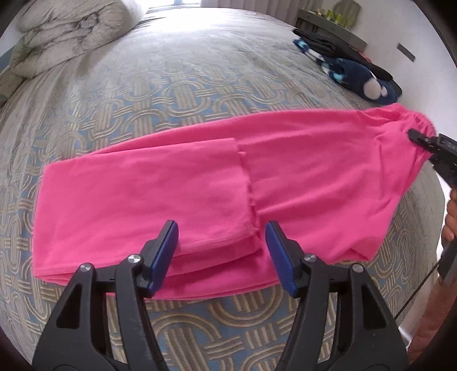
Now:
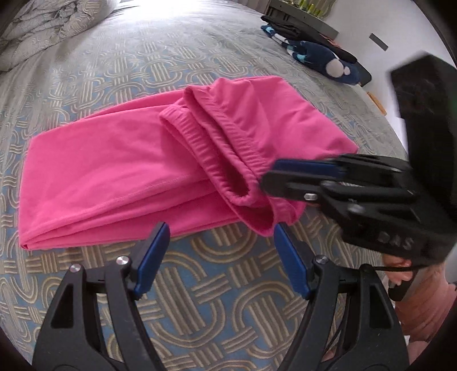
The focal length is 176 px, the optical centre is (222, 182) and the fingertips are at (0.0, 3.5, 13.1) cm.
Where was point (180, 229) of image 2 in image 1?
[199, 293]
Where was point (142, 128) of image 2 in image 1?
[161, 172]
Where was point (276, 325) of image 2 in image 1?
out of view
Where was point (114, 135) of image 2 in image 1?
[131, 177]
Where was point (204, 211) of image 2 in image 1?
[227, 278]
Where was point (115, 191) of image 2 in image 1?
[129, 247]
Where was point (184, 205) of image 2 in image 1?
[205, 271]
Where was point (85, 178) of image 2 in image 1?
[97, 225]
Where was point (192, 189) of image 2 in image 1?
[214, 255]
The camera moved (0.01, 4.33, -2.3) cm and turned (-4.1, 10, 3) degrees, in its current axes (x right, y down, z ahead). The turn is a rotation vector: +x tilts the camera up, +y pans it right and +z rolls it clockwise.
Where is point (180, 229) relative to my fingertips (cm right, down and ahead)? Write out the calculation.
Same point in image 1: (199, 293)
Lens distortion: too large to triangulate
Depth by eye ≈ 14.0 cm
Right of the camera ≈ -3.5 cm
Down from the camera ≈ 3.9 cm
From the fingertips = (right, down, depth) − fingertips = (-3.5, 3.9, 14.0) − (0.0, 3.5, 13.1) = (-3.5, 0.4, 0.9) cm
Between the fingers? maybe
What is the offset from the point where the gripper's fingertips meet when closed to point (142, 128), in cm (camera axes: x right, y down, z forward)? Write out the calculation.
Same point in image 1: (161, 172)
Lens distortion: too large to triangulate
Depth by eye ≈ 16.5 cm
Right of the camera ≈ -8.4 cm
Down from the camera ≈ -5.7 cm
From the fingertips = (right, down, depth) − fingertips = (-8.4, -5.7, 16.5) − (0.0, 3.5, 13.1) = (-8.4, -9.2, 3.4) cm
Between the fingers? no
